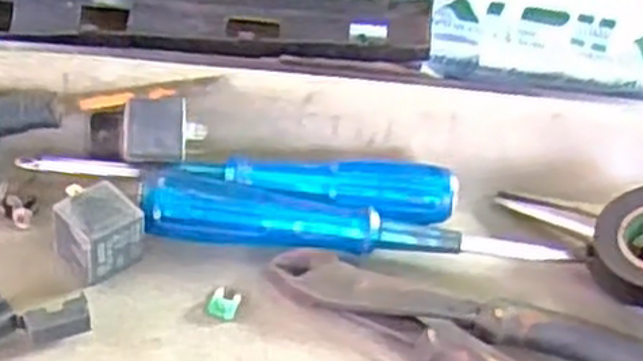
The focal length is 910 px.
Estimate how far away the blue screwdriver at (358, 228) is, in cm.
41.0
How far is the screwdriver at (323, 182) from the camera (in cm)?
42.8
